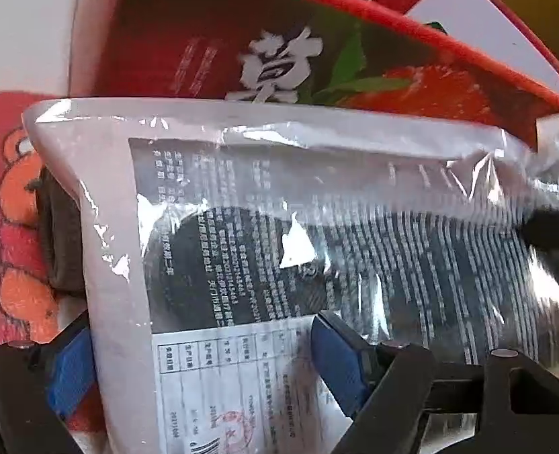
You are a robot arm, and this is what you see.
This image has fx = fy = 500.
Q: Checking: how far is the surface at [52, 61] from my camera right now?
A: The picture puts the surface at [52, 61] at a depth of 265 millimeters.
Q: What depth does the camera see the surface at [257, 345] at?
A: The picture puts the surface at [257, 345] at a depth of 136 millimeters.
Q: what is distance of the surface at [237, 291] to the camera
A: The surface at [237, 291] sits 138 millimeters from the camera.
